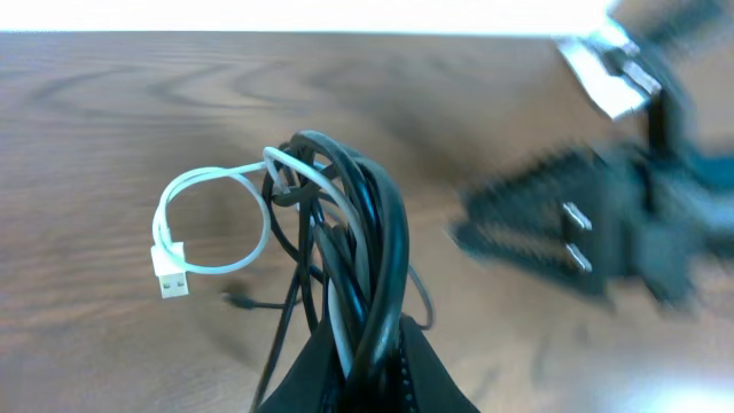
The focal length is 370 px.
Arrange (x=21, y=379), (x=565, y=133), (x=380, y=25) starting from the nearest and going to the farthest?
(x=21, y=379)
(x=380, y=25)
(x=565, y=133)

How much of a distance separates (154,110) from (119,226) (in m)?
0.146

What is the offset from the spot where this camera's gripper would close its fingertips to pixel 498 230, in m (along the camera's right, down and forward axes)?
(0.069, -0.021, 0.102)

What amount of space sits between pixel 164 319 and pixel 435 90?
0.491 meters

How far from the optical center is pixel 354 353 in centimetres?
7.2

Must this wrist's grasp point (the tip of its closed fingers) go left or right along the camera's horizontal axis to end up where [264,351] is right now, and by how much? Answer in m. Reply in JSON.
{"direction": "left", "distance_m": 0.099}

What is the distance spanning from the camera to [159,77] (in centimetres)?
44.8

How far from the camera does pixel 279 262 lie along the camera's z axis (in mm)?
394

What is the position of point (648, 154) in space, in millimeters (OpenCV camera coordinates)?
(134, -25, 178)

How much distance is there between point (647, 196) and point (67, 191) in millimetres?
460

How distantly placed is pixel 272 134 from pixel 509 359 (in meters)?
0.391

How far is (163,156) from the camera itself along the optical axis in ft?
1.330

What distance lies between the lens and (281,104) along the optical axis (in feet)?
1.604

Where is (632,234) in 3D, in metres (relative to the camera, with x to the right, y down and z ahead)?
(0.118, 0.012, 0.166)

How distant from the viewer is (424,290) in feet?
1.426

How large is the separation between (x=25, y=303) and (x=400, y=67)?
542 mm

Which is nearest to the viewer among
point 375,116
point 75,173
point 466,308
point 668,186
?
point 668,186

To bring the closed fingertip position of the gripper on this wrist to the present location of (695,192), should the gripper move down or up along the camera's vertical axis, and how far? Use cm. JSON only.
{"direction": "up", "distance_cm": 4.0}

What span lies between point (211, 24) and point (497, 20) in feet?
1.711

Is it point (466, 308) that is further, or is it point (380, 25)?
point (380, 25)

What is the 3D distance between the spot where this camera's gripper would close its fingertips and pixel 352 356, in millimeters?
25

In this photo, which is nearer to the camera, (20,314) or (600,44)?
(600,44)

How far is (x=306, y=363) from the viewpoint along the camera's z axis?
6.5 cm

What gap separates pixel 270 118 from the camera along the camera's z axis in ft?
1.553

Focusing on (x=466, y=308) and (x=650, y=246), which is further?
(x=466, y=308)

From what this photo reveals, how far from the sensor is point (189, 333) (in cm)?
33.8

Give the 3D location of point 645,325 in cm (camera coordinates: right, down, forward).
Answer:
(39.0, 16.8, 52.3)
